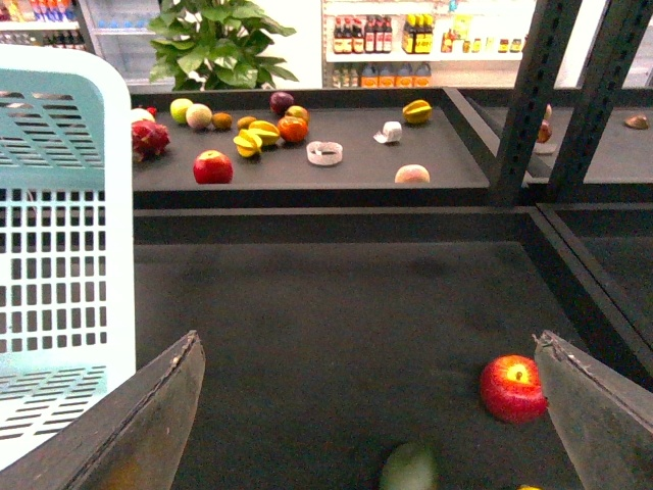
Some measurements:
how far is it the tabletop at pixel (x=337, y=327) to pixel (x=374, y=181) Approximately 479 mm
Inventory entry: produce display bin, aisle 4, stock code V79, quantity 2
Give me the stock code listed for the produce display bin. The stock code for the produce display bin is V79.
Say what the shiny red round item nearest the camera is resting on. It is resting on a black display surface.
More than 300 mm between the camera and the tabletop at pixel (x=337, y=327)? Yes
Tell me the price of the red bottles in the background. I can't tell the price of the red bottles from this photo.
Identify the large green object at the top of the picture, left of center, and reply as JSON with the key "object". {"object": "leafy plant"}
